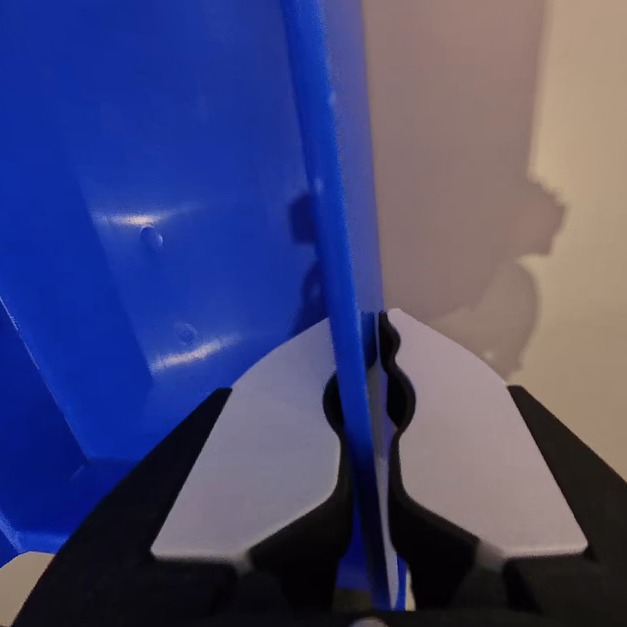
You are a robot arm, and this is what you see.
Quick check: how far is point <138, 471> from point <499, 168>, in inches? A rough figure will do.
approximately 5 in

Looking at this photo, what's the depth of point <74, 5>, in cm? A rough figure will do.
approximately 16 cm

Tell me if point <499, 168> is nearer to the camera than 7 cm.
no

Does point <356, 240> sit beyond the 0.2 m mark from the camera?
no

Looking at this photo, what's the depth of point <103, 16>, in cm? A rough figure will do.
approximately 16 cm

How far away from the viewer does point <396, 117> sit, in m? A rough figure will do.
approximately 0.15 m

